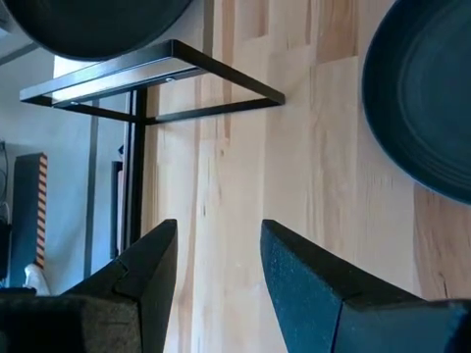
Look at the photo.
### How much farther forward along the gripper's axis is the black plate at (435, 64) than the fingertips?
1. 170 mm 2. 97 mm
1

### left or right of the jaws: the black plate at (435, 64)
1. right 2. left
1

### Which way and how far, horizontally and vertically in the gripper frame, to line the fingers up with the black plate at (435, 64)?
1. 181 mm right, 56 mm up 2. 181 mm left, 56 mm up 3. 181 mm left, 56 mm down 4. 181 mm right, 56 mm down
1

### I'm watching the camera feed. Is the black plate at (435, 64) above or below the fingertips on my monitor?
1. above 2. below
1

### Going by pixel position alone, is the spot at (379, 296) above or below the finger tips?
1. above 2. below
2

